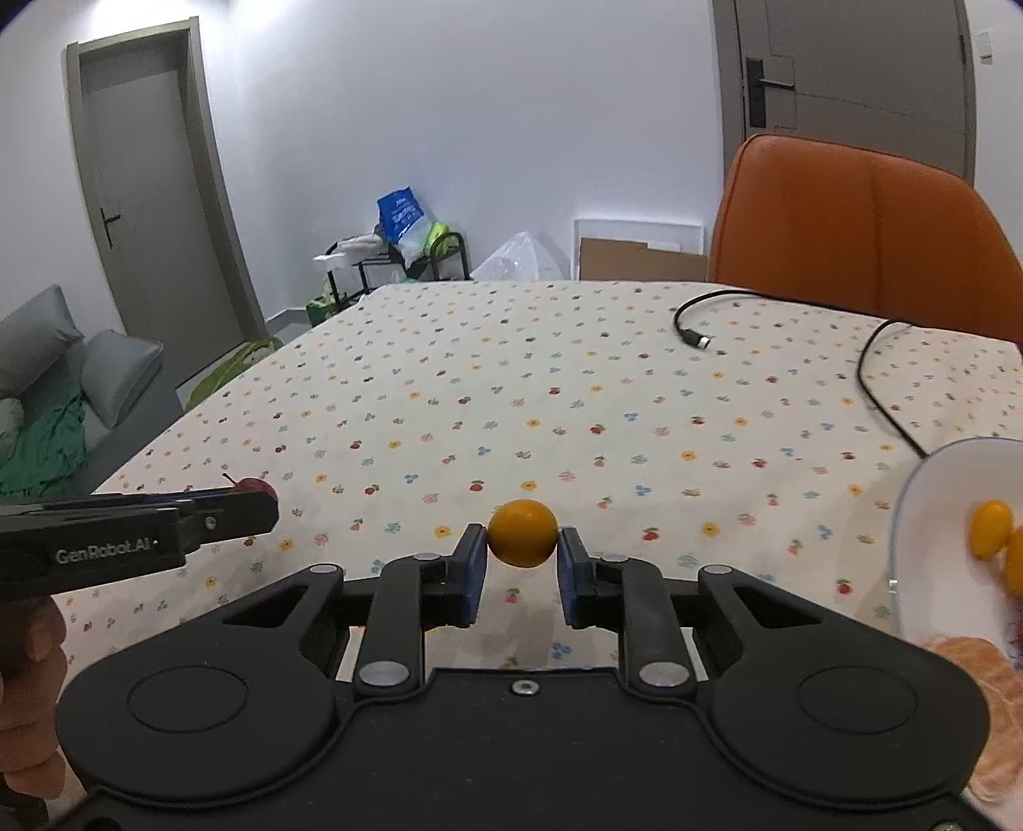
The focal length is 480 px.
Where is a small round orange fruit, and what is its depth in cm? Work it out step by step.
Location: (523, 526)
Edges: (522, 499), (522, 567)
Size in pixels = 567 - 499 = 68 px
Real size: about 2.0 cm
Depth = focal length * real size / size in pixels = 480 * 2.0 / 68 = 14.1 cm
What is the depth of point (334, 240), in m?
2.070
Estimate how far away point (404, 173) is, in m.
1.726
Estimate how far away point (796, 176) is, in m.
0.405
